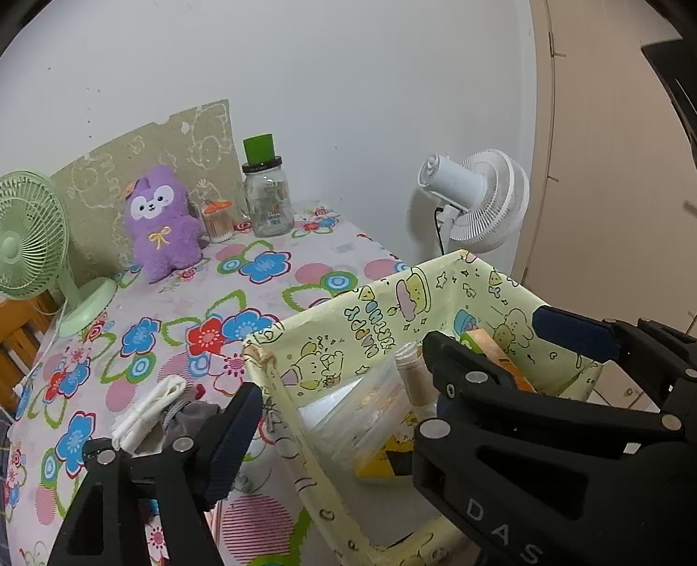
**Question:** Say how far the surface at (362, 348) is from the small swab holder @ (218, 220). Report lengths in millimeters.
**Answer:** 428 millimeters

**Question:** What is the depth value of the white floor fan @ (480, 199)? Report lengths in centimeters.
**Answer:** 63.3 centimeters

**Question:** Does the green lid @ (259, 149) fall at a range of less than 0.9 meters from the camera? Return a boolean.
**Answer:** true

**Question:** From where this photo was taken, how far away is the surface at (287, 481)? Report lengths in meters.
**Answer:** 0.175 meters

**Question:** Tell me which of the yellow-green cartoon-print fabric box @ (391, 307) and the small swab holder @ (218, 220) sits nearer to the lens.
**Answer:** the yellow-green cartoon-print fabric box

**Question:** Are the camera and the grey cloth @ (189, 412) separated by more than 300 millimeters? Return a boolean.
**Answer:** false

